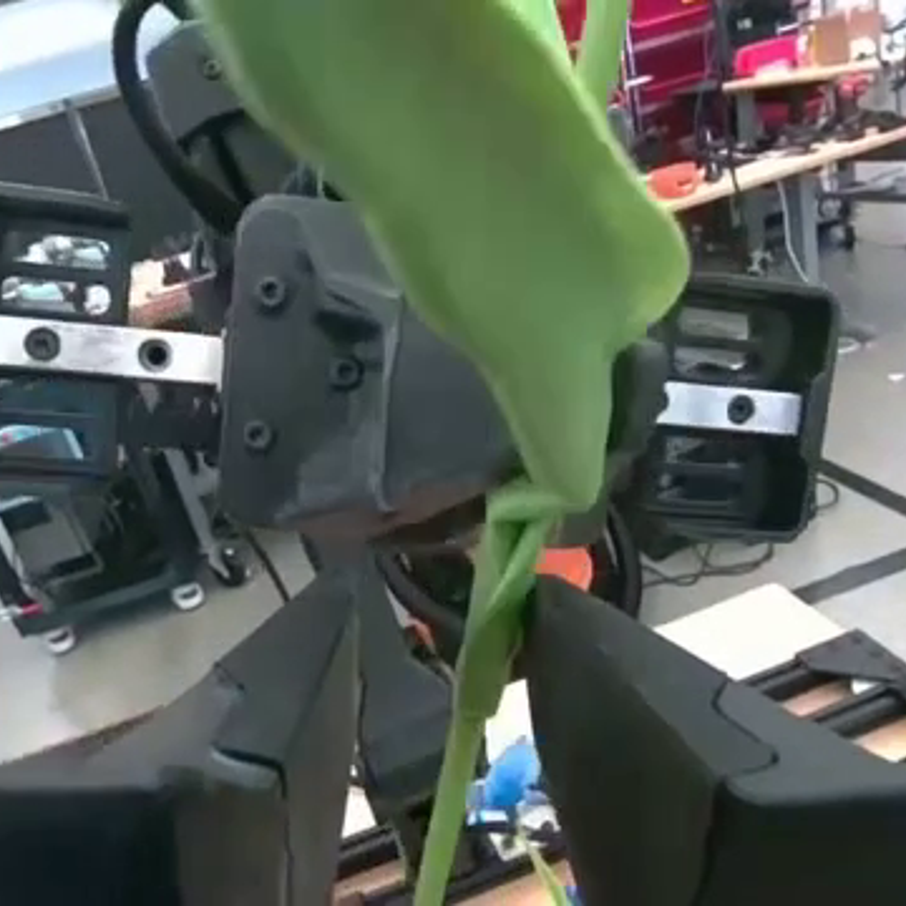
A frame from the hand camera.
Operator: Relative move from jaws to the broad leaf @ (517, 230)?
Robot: right: 2 mm, up: 50 mm, back: 25 mm
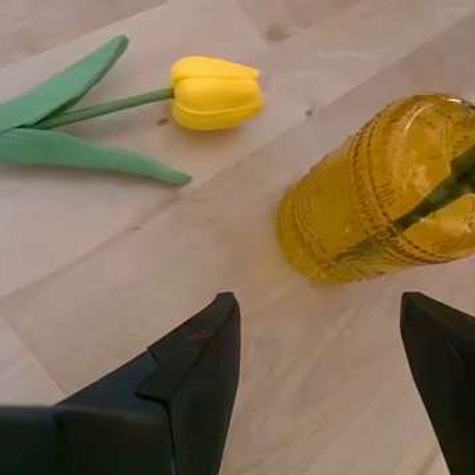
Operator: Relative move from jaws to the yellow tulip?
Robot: left: 41 mm, up: 53 mm, forward: 111 mm
